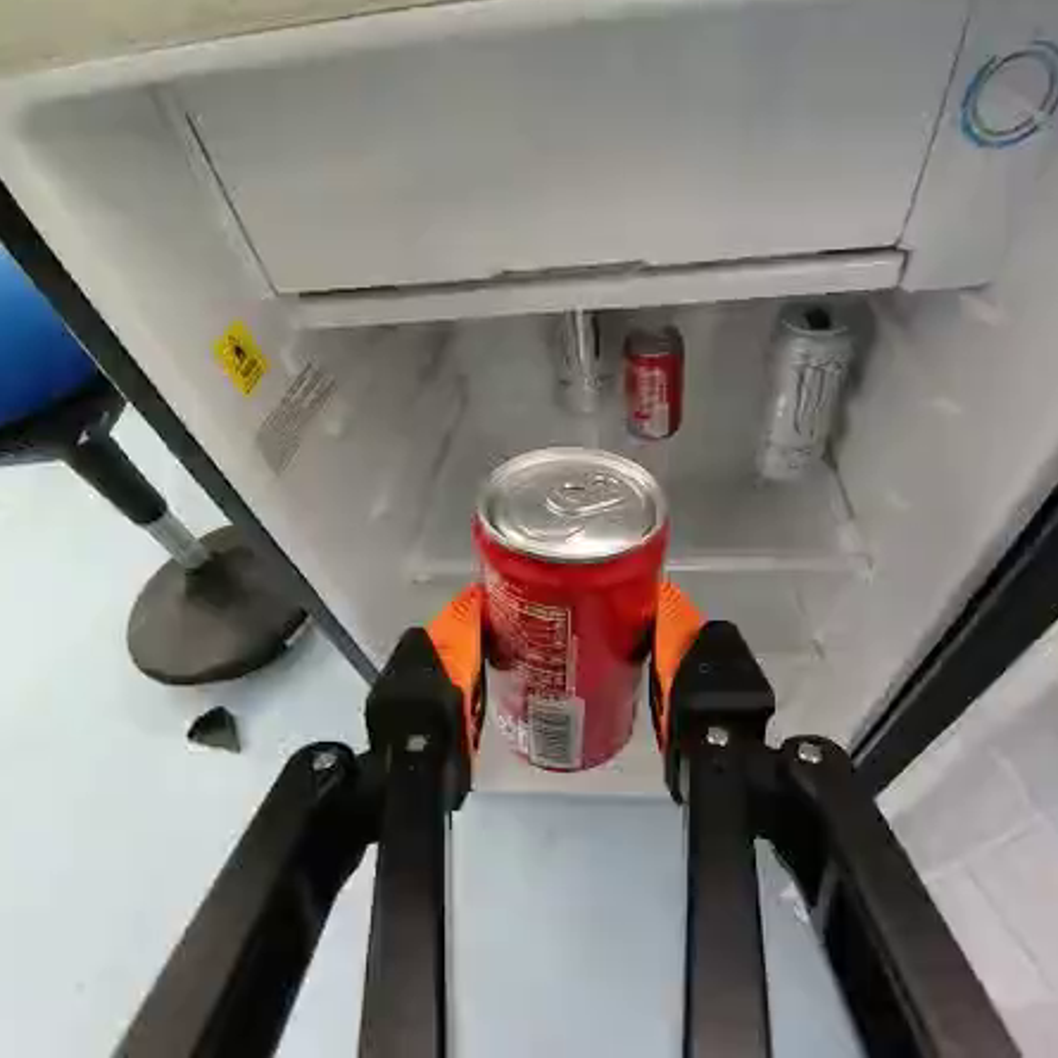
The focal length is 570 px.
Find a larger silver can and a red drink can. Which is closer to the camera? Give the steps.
Larger silver can: at (809, 355), depth ≈ 43.0 cm
Red drink can: at (555, 635), depth ≈ 13.0 cm
Depths: 13.0 < 43.0
Closer: red drink can
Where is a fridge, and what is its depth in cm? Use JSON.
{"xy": [1018, 155], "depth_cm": 24.9}
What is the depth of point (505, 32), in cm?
16.3
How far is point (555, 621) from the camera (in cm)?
12.7
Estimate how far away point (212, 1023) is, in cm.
7.9
